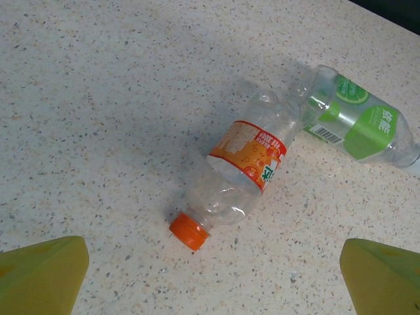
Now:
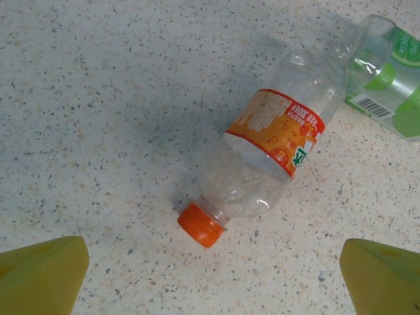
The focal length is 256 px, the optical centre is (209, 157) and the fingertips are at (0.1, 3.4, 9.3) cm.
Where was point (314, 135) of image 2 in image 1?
[277, 156]
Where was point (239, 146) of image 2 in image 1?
[219, 165]
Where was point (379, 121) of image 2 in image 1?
[334, 146]
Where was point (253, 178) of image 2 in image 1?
[230, 190]
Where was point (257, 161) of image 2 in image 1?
[234, 177]
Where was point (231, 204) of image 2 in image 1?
[214, 216]
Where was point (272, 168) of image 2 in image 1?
[245, 182]
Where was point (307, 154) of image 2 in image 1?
[273, 171]
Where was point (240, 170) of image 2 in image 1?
[220, 185]
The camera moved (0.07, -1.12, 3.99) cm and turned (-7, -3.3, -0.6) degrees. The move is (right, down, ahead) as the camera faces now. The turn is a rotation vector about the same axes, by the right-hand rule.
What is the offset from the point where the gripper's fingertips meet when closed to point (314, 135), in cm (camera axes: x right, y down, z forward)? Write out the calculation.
Same point in image 1: (277, 156)
Lens distortion: small
Without the rotation = (277, 156) rotated by (7, 3.3, 0.6) degrees = (294, 125)
Shift in x = 294 - 314 = -20 px
Pixels from centre = 294 - 209 = 85 px
Depth = (focal length × move right - pixels from centre × move ahead) / shift = (256 × 0.07 - 85 × 3.99) / (-20) = (17.92 - 339.15) / (-20) = -321.23 / (-20) = 16.1 cm
Right of the camera = (x - centre x) × depth / focal length = (314 - 209) × 16.1 / 256 = 6.6 cm
Down from the camera = (y - centre y) × depth / focal length = (135 - 157) × 16.1 / 256 = -1.4 cm
Offset = (right, down, depth) - fingertips = (6.6, -1.4, 16.1) - (0.1, 3.4, 9.3) = (6.5, -4.8, 6.8) cm
Between the fingers? no
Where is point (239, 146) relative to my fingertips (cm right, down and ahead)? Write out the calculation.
Same point in image 1: (219, 165)
Lens distortion: small
Without the rotation = (219, 165) rotated by (7, 3.3, 0.6) degrees = (234, 134)
Shift in y = 134 - 146 = -12 px
Pixels from centre = 134 - 157 = -23 px
Depth = (focal length × move down - pixels from centre × move ahead) / shift = (256 × (-1.12) - (-23) × 3.99) / (-12) = (-286.72 - (-91.77)) / (-12) = -194.95 / (-12) = 16.2 cm
Right of the camera = (x - centre x) × depth / focal length = (239 - 209) × 16.2 / 256 = 1.9 cm
Down from the camera = (y - centre y) × depth / focal length = (146 - 157) × 16.2 / 256 = -0.7 cm
Offset = (right, down, depth) - fingertips = (1.9, -0.7, 16.2) - (0.1, 3.4, 9.3) = (1.8, -4.1, 6.9) cm
Between the fingers? no
